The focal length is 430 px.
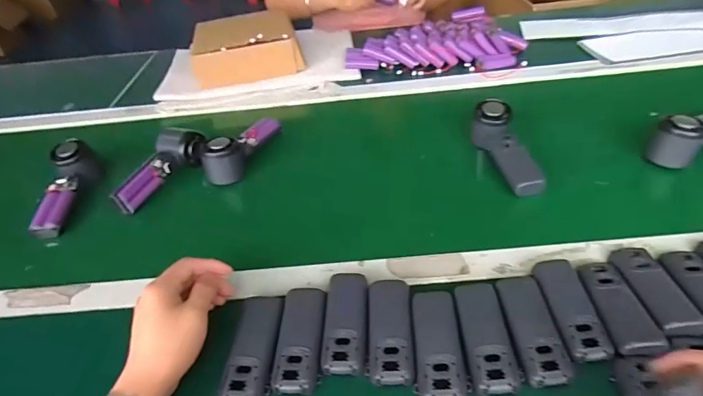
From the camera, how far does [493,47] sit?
823mm

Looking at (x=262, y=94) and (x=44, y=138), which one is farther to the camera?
(x=44, y=138)

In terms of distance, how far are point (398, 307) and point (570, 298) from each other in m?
0.166

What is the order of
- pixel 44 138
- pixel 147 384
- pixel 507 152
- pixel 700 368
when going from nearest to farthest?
pixel 700 368
pixel 147 384
pixel 507 152
pixel 44 138

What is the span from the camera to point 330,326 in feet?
1.378

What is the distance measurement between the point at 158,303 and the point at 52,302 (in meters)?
0.197

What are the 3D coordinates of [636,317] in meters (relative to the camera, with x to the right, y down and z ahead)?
(0.261, 0.110, 0.389)

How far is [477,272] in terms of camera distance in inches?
18.50

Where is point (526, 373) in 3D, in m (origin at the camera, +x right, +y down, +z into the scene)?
(0.153, 0.154, 0.370)

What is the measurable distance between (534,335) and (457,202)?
0.320 m

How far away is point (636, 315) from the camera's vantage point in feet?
1.280

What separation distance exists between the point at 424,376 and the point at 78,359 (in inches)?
34.84

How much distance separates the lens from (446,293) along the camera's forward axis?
1.410ft

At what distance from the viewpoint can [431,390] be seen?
0.363 meters

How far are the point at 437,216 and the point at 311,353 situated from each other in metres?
0.359

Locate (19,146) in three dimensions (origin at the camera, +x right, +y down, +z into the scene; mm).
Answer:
(-841, -129, 1115)

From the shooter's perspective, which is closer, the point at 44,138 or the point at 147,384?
the point at 147,384

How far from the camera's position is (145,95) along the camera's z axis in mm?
945

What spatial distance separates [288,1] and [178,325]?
0.933 meters

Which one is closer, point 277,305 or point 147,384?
point 147,384

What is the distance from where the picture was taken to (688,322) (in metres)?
0.378

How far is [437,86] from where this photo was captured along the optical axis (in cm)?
80.1

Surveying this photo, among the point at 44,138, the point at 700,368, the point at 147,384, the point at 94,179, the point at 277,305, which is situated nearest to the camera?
the point at 700,368
